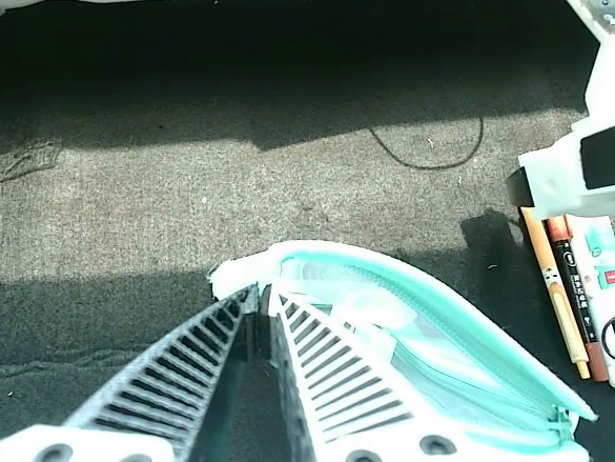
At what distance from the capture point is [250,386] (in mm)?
279

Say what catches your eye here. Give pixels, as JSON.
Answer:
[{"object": "mint pouch", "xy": [444, 346]}]

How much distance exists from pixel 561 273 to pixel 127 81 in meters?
0.296

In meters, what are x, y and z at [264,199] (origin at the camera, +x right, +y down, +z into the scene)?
(-0.027, -0.019, 0.293)

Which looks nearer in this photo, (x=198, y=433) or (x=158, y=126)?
(x=198, y=433)

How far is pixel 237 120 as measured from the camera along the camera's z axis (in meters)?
0.297

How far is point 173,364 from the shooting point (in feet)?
0.332

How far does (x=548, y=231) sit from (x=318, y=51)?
187 millimetres

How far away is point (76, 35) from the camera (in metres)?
0.292

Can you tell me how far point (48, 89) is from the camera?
287 millimetres

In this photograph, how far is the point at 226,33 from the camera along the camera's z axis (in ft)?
0.996

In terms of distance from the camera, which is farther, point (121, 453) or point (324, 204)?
point (324, 204)

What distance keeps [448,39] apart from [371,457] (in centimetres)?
30.3

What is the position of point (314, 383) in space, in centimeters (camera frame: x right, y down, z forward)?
(0.2, 3.2, 10.0)

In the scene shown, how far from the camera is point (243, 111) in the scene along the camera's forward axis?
29.8 cm

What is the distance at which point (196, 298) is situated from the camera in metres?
0.281
